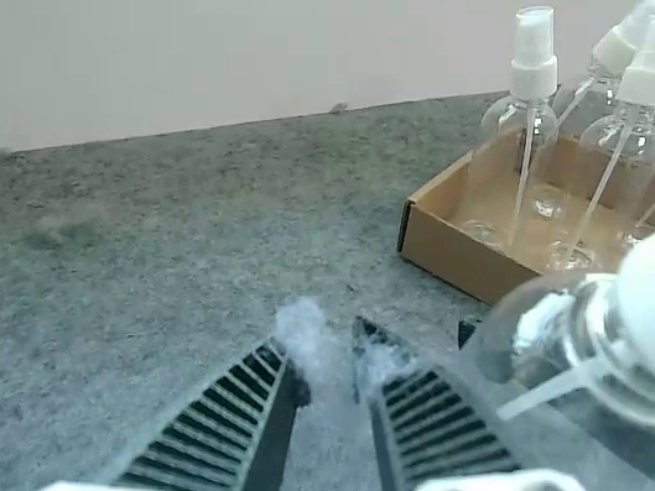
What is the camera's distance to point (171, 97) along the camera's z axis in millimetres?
437

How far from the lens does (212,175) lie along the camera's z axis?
0.407 meters

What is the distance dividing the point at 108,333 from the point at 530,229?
0.268 meters

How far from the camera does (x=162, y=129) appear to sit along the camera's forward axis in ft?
1.473

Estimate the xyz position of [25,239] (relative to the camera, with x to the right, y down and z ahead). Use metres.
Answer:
(-0.182, -0.004, 0.338)

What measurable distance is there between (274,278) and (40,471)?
0.489 ft

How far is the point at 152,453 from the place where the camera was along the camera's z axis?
0.295ft

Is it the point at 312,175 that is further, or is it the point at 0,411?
the point at 312,175

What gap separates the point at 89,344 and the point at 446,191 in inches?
8.51

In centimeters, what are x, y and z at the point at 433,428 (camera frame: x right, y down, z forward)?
(1.8, 3.1, 9.6)

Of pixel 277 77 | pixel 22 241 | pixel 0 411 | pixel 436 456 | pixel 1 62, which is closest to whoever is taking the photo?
pixel 436 456

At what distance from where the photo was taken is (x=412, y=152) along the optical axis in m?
0.449

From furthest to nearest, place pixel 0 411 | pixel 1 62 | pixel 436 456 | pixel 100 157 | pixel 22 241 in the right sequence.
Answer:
1. pixel 100 157
2. pixel 1 62
3. pixel 22 241
4. pixel 0 411
5. pixel 436 456

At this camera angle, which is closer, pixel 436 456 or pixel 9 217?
pixel 436 456

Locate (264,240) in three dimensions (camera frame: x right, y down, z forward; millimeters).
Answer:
(-40, -3, 353)

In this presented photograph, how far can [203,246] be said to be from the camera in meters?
0.344

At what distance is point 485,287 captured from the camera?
298 mm

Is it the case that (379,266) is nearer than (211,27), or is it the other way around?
(379,266)

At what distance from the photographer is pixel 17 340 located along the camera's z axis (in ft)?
0.916

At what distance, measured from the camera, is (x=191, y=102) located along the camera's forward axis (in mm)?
446

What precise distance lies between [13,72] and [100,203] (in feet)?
0.362

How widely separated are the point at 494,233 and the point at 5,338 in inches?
11.22
